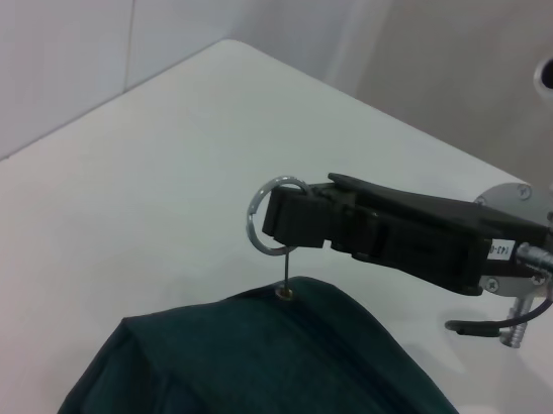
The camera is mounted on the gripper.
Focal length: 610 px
Work out which of the point at (467, 64) and the point at (166, 59) is closer to the camera. point at (166, 59)
what depth is the point at (467, 129) at
In meters, please. 1.59
Checking: how far is the point at (425, 109) from my camera right now in meters? 1.59
depth from camera for the point at (142, 55)
In meters, please. 0.63
How much is the distance from the point at (467, 129) to the point at (467, 64) in meters? 0.18
What's the as-the-crow-flies distance from the point at (400, 93) to the point at (142, 55) in meters? 1.06
What's the z-distance of the point at (87, 274) from the camera in meters? 0.46
What's the 3D distance the point at (166, 59) to the point at (425, 109) in meters? 1.04
